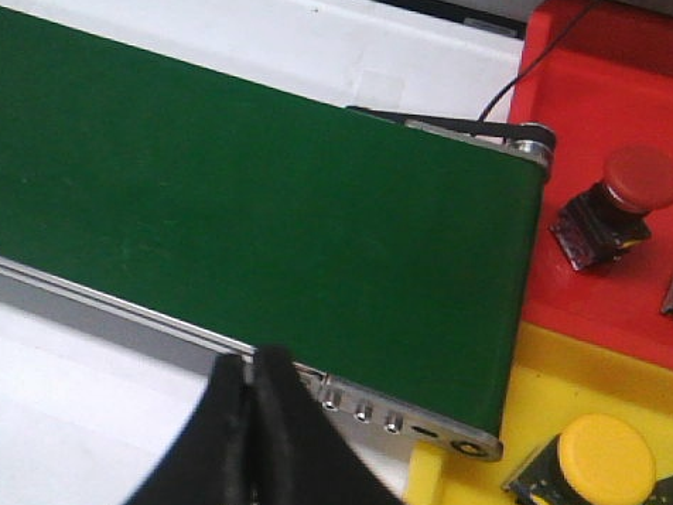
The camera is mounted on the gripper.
Swiping the red button @ <624, 197> away from the gripper: left or right, from the camera's view?
=> right
If the red button @ <624, 197> were pushed to the left in the image, would it end up nearer the photo's centre?
=> yes
